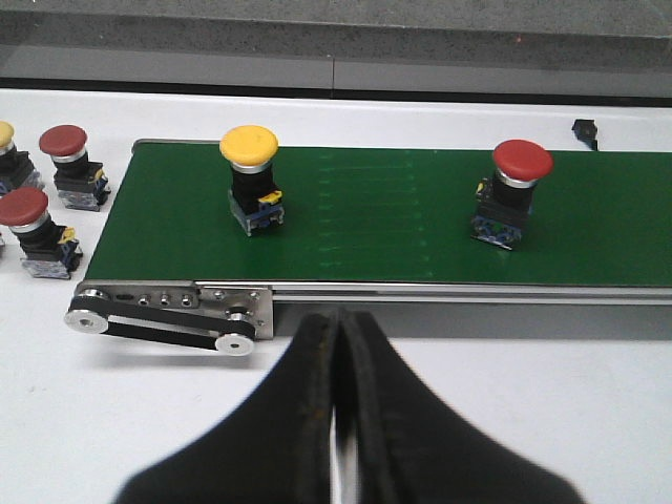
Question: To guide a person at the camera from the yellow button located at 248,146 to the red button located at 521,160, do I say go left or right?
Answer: right

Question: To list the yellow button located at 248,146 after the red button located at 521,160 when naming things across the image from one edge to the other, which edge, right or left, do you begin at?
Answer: right

